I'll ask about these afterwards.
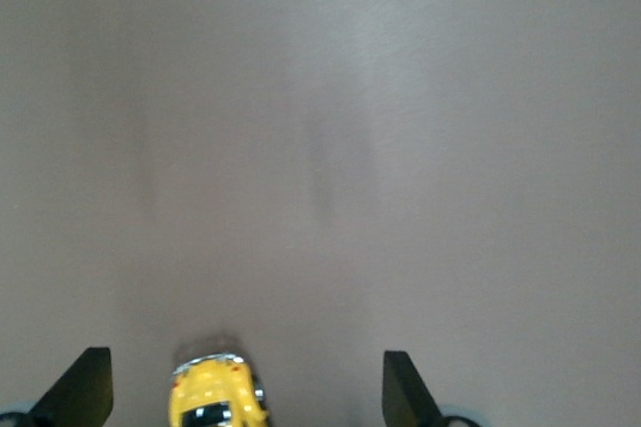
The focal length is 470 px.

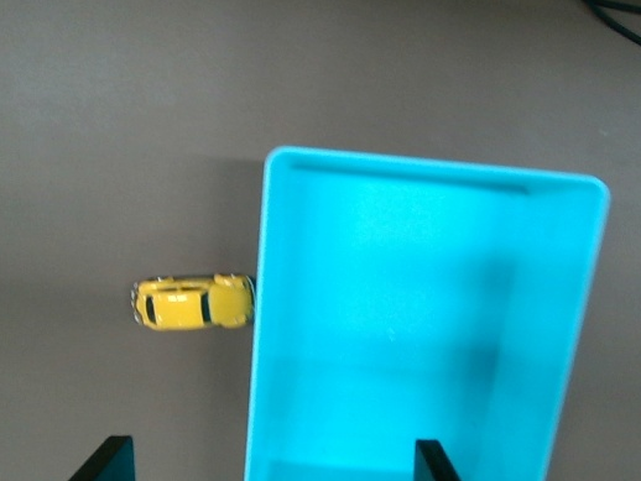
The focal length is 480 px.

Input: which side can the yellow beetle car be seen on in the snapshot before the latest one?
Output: left
